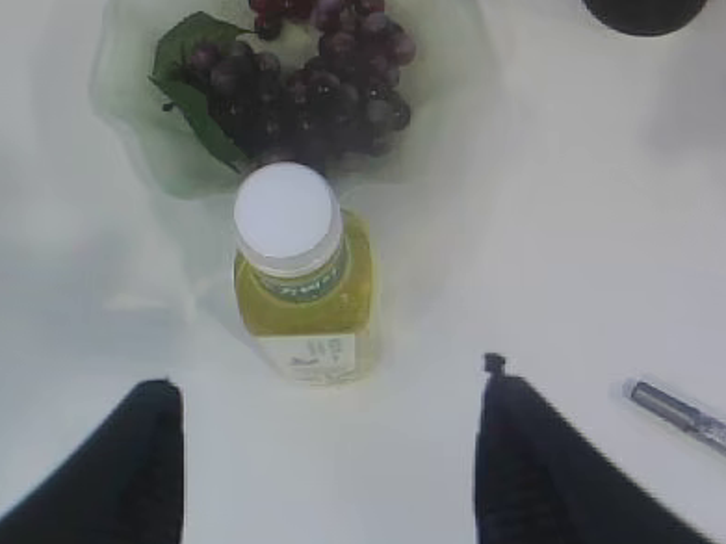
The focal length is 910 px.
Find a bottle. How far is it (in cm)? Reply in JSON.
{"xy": [303, 260], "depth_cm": 33.3}
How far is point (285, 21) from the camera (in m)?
0.584
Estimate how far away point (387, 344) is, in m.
0.517
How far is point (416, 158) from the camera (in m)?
0.514
